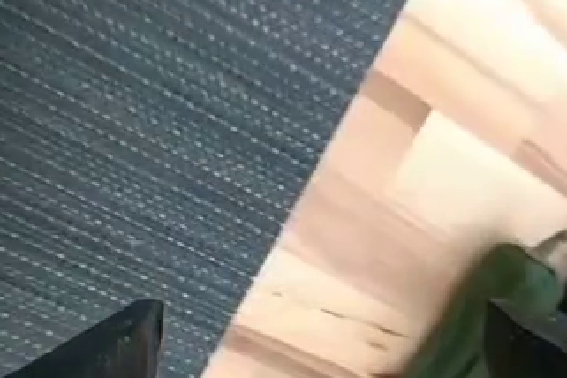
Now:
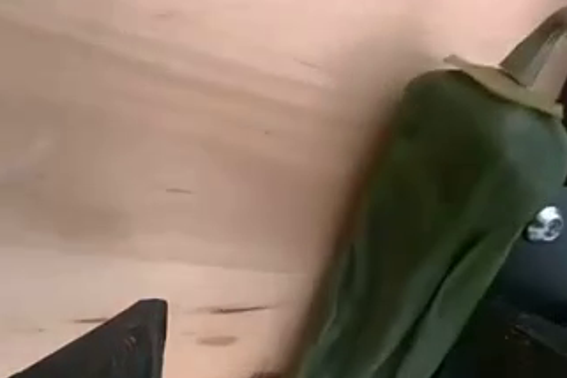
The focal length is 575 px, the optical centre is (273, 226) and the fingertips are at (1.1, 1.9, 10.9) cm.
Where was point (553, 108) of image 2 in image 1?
[557, 270]
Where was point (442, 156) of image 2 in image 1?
[502, 275]
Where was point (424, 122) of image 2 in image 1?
[496, 261]
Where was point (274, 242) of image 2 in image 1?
[415, 302]
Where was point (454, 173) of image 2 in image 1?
[506, 283]
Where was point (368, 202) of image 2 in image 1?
[465, 294]
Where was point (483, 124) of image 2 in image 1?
[522, 265]
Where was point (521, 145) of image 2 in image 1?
[539, 280]
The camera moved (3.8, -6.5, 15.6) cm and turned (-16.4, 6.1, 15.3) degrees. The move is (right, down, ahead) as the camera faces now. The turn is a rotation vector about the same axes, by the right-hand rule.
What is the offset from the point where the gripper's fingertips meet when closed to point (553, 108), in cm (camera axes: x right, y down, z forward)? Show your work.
In image 1: (557, 270)
Lens distortion: small
With the camera's turn undone = (557, 270) rotated by (16.4, -6.1, -15.3) degrees = (473, 38)
Parallax in x = 473 - 553 = -80 px
Pixels from centre = 473 - 273 = 200 px
Depth = (focal length · move right - pixels from centre · move ahead) / parallax = (575 · 3.8 - 200 · 15.6) / (-80) = (2185 - 3120) / (-80) = -935 / (-80) = 11.7 cm
Right of the camera = (x - centre x) · depth / focal length = (553 - 273) · 11.7 / 575 = 5.7 cm
Down from the camera = (y - centre y) · depth / focal length = (108 - 226) · 11.7 / 575 = -2.4 cm
From the fingertips = (right, down, depth) - fingertips = (5.7, -2.4, 11.7) - (1.1, 1.9, 10.9) = (4.6, -4.3, 0.8) cm
Between the fingers? no
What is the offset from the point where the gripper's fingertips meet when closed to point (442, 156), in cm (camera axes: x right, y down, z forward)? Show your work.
In image 1: (502, 275)
Lens distortion: small
With the camera's turn undone = (502, 275) rotated by (16.4, -6.1, -15.3) degrees = (423, 57)
Parallax in y = 57 - 156 = -99 px
Pixels from centre = 57 - 226 = -169 px
Depth = (focal length · move down - pixels from centre · move ahead) / parallax = (575 · (-6.5) - (-169) · 15.6) / (-99) = (-3737.5 - (-2636.4)) / (-99) = -1101.1 / (-99) = 11.1 cm
Right of the camera = (x - centre x) · depth / focal length = (442 - 273) · 11.1 / 575 = 3.3 cm
Down from the camera = (y - centre y) · depth / focal length = (156 - 226) · 11.1 / 575 = -1.4 cm
From the fingertips = (right, down, depth) - fingertips = (3.3, -1.4, 11.1) - (1.1, 1.9, 10.9) = (2.2, -3.3, 0.2) cm
Between the fingers? no
